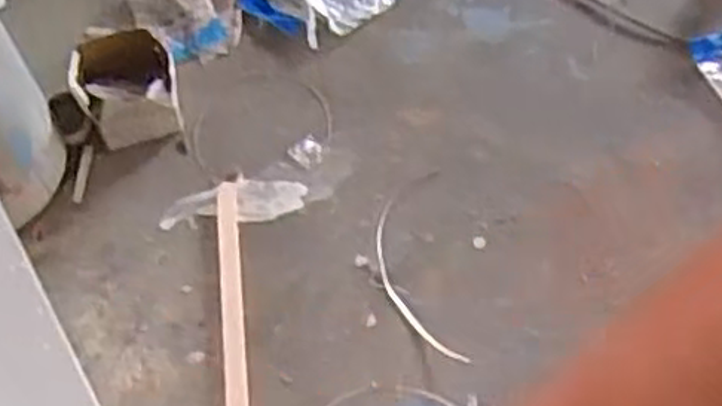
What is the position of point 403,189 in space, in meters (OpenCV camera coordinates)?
(0.064, -0.020, 1.535)

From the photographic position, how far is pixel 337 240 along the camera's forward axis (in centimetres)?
149.0

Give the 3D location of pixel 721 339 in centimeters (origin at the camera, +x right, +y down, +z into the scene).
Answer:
(14.1, 5.3, 39.7)

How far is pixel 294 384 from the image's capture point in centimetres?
136.4

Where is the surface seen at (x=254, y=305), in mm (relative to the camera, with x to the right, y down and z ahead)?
(-152, 146, 1438)

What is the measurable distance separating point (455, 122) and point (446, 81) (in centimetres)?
7.3

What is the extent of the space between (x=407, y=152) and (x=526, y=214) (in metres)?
0.208

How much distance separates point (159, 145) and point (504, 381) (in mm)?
640

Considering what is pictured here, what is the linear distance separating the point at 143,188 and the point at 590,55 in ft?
2.442

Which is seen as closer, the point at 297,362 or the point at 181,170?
the point at 297,362

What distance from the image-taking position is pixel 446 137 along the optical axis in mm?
1572

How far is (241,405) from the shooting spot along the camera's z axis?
134.6 cm

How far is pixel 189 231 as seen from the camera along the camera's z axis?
59.63 inches

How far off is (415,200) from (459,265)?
0.120m

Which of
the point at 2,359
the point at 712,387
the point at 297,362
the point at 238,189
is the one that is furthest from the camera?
the point at 238,189

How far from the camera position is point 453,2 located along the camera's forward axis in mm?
1713

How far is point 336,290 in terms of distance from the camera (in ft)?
4.753

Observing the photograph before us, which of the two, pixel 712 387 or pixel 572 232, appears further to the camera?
pixel 572 232

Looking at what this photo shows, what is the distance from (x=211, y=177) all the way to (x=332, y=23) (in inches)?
13.07

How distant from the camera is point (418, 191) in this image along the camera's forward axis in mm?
1536

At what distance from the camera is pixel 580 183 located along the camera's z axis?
5.020 ft

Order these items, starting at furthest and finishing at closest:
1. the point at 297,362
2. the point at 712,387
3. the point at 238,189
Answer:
the point at 238,189 > the point at 297,362 > the point at 712,387

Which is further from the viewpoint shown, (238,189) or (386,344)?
(238,189)
